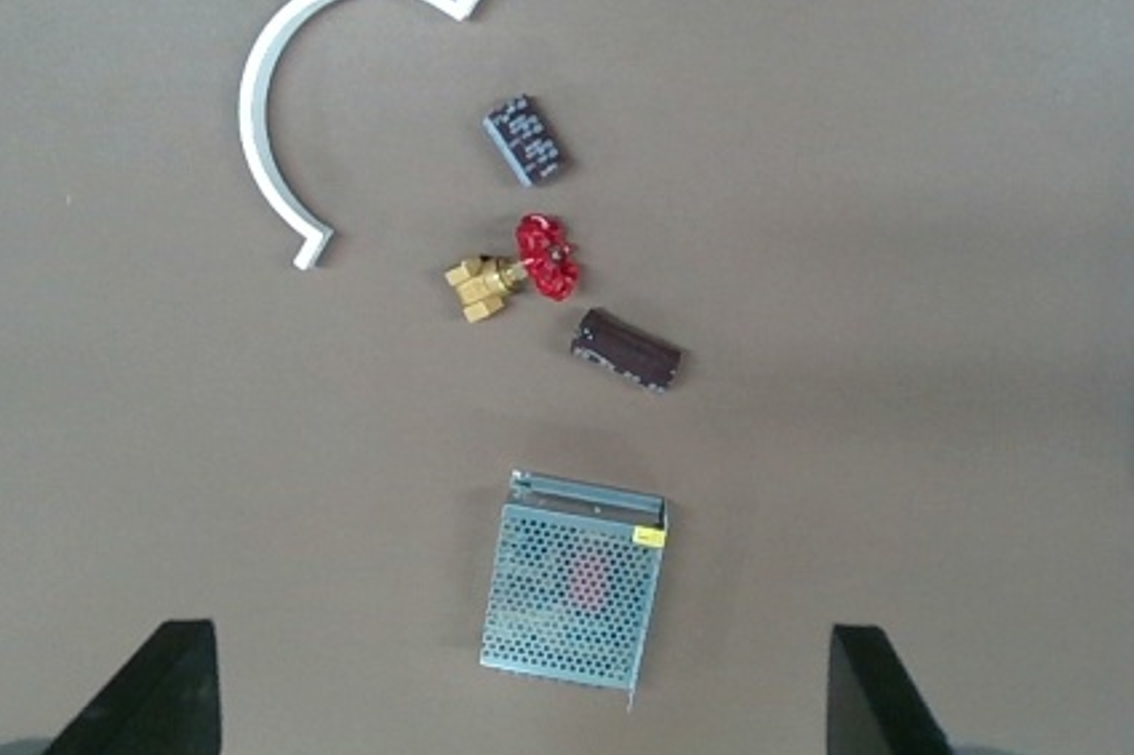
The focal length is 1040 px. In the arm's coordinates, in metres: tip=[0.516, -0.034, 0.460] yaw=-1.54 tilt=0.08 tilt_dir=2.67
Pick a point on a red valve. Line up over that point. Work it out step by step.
Red valve: at (545, 254)
Spot straight below the gripper: (601, 271)
Offset right in the image ≈ -0.031 m
Offset up in the image ≈ 0.016 m
Image right, in the arm's axes = (cos(yaw), sin(yaw)) = (cos(-1.54), sin(-1.54)) = (0.031, -1.000)
Image up, in the arm's axes = (-sin(yaw), cos(yaw)) = (1.000, 0.031)
Move = offset right * image right + offset up * image up = -0.031 * (0.031, -1.000) + 0.016 * (1.000, 0.031) = (0.015, 0.031) m
Target = tip + move = (0.516, -0.034) + (0.015, 0.031) = (0.531, -0.003) m
Distance to move = sqrt(0.015^2 + 0.031^2) = 0.034 m
Lined up already (within 0.02 m)? 0.034 >= 0.02, so no
